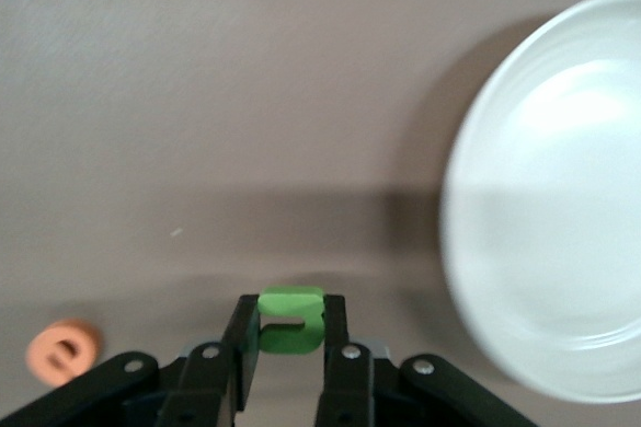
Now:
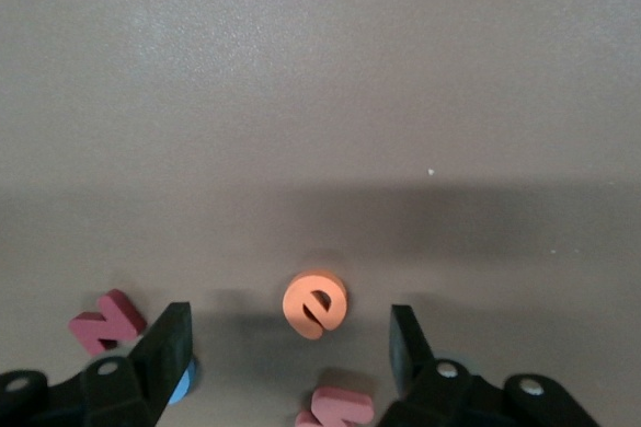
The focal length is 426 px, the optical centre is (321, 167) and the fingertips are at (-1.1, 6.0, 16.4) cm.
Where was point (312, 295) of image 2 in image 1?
[58, 345]
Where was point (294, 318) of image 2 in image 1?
[36, 367]
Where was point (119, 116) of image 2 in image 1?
out of view
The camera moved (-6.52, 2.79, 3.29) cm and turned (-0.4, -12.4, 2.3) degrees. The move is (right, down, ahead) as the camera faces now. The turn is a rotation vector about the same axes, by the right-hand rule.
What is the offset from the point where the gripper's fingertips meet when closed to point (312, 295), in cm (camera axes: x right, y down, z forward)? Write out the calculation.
In image 1: (58, 345)
Lens distortion: small
Corrected for the turn = (58, 345) rotated by (0.4, 12.4, -2.3) degrees = (179, 332)
Disparity in x = 179 - 312 = -133 px
Pixels from centre = 179 - 321 = -142 px
Depth = (focal length * move right - pixels from centre * move ahead) / disparity = (426 * (-6.52) - (-142) * 3.29) / (-133) = (-2777.52 - (-467.18)) / (-133) = -2310.34 / (-133) = 17.4 cm
Right of the camera = (x - centre x) * depth / focal length = (312 - 321) * 17.4 / 426 = -0.4 cm
Down from the camera = (y - centre y) * depth / focal length = (295 - 167) * 17.4 / 426 = 5.2 cm
Offset = (right, down, depth) - fingertips = (-0.4, 5.2, 17.4) - (-1.1, 6.0, 16.4) = (0.7, -0.8, 1.0) cm
Between the fingers? maybe
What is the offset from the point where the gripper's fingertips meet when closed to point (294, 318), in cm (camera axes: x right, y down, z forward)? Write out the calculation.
In image 1: (36, 367)
Lens distortion: small
Corrected for the turn = (36, 367) rotated by (0.4, 12.4, -2.3) degrees = (162, 351)
Disparity in x = 162 - 294 = -132 px
Pixels from centre = 162 - 321 = -159 px
Depth = (focal length * move right - pixels from centre * move ahead) / disparity = (426 * (-6.52) - (-159) * 3.29) / (-132) = (-2777.52 - (-523.11)) / (-132) = -2254.41 / (-132) = 17.1 cm
Right of the camera = (x - centre x) * depth / focal length = (294 - 321) * 17.1 / 426 = -1.1 cm
Down from the camera = (y - centre y) * depth / focal length = (318 - 167) * 17.1 / 426 = 6.1 cm
Offset = (right, down, depth) - fingertips = (-1.1, 6.1, 17.1) - (-1.1, 6.0, 16.4) = (0.0, 0.1, 0.7) cm
Between the fingers? maybe
